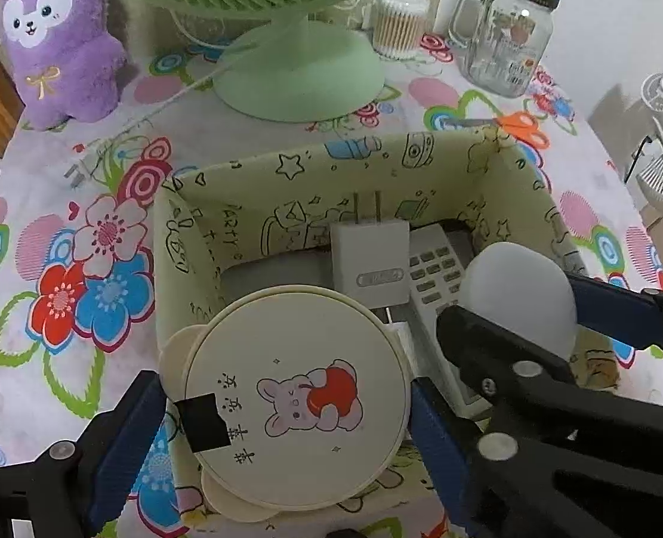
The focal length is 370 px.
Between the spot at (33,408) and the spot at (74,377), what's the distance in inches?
Approx. 1.9 inches
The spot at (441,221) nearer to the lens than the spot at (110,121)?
Yep
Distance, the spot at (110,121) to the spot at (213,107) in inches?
Approx. 4.4 inches
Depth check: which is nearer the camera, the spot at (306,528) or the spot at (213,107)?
The spot at (306,528)
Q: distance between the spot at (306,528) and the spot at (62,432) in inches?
Approx. 6.9 inches
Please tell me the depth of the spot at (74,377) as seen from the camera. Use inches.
Approx. 7.8 inches
